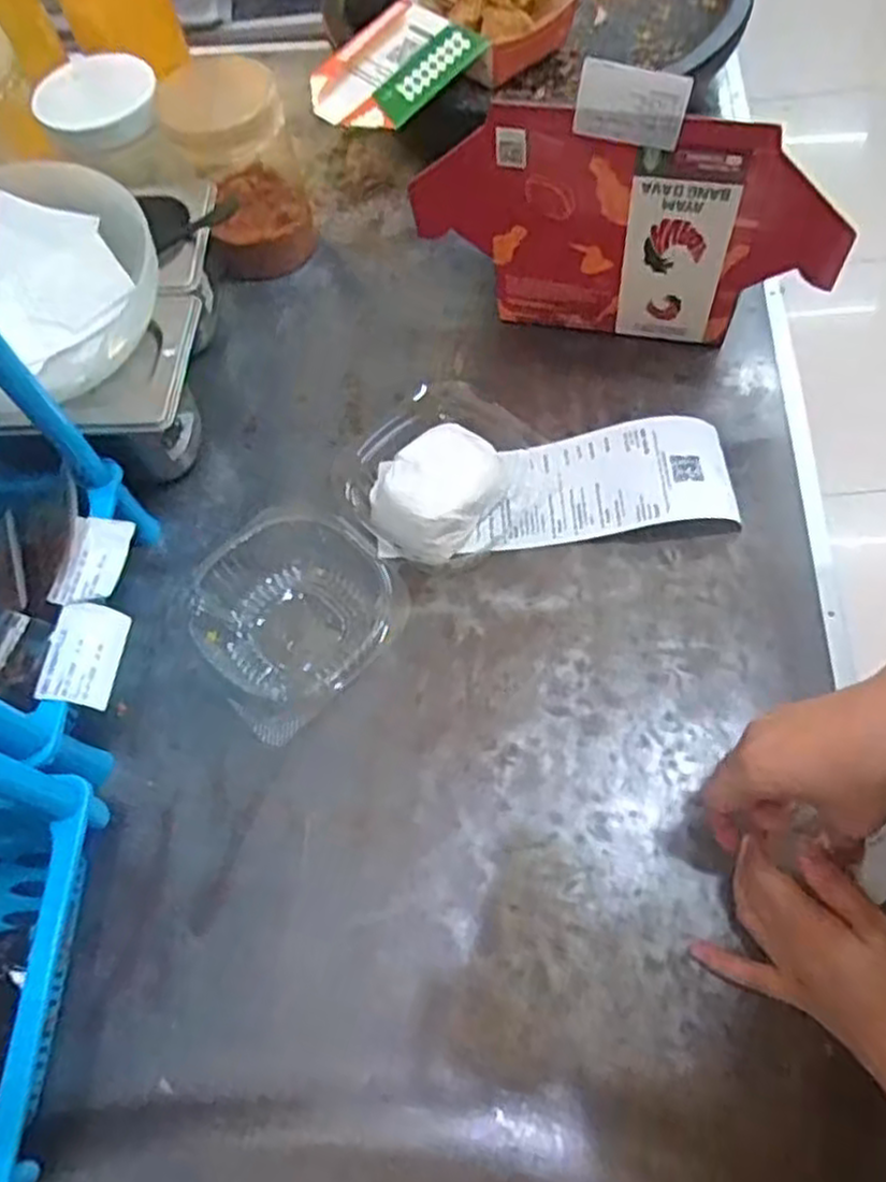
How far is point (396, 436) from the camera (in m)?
0.503
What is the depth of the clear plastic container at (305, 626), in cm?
49.3
